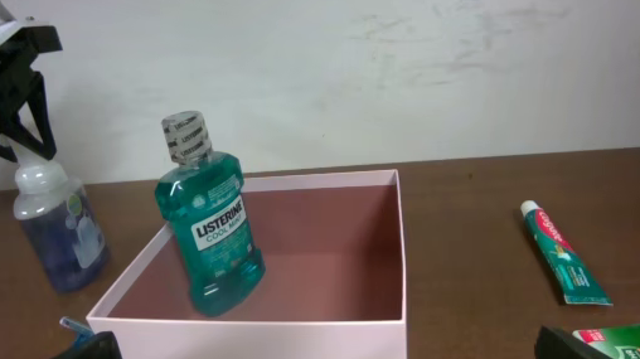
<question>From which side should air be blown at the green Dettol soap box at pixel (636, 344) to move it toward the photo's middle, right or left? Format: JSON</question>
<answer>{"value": "right"}</answer>
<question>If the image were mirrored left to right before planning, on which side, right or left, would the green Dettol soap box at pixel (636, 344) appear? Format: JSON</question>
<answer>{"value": "left"}</answer>
